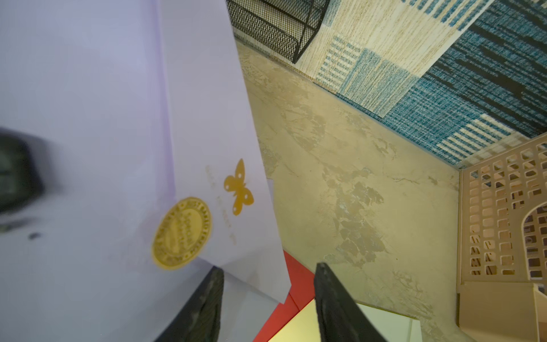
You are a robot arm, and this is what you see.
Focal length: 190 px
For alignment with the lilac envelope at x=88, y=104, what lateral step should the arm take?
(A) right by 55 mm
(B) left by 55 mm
B
